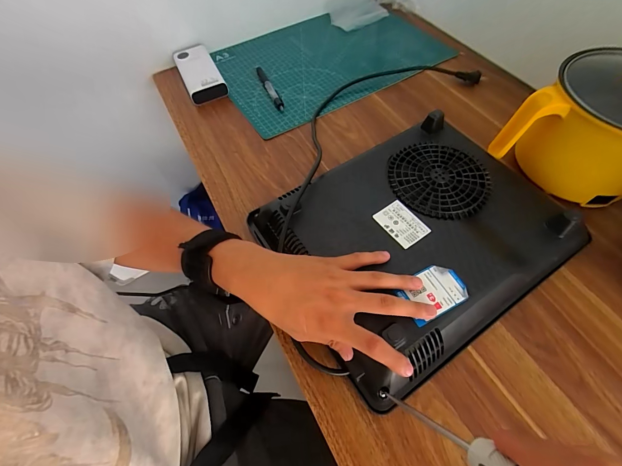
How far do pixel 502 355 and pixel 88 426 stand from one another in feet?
1.240

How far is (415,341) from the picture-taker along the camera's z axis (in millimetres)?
278

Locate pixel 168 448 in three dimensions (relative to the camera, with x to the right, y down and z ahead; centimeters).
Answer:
(-14.5, 21.9, 30.6)

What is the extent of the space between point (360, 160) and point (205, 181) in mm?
233

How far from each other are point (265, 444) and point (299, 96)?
0.561 metres

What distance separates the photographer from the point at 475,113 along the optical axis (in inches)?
21.44

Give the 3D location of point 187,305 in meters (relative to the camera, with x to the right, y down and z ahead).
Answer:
(-0.209, 0.123, 0.512)

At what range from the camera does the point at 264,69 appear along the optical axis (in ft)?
1.991

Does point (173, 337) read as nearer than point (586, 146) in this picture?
No

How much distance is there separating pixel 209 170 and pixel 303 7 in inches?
25.09

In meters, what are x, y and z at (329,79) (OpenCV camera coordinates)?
(0.035, -0.294, 0.578)

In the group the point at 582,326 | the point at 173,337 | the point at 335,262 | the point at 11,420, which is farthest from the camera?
the point at 173,337

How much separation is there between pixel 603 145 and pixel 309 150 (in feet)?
1.225

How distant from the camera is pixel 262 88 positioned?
1.860 feet

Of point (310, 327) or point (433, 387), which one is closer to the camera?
point (310, 327)

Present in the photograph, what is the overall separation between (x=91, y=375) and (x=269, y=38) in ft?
2.305

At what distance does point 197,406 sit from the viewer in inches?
15.38

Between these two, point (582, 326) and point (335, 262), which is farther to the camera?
point (582, 326)

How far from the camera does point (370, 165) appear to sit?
39.1 centimetres

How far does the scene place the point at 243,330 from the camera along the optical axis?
1.721ft

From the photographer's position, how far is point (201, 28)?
963 mm

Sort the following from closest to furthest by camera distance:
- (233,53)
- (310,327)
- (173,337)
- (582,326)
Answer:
(310,327) < (582,326) < (173,337) < (233,53)

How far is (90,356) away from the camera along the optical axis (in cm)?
26.3
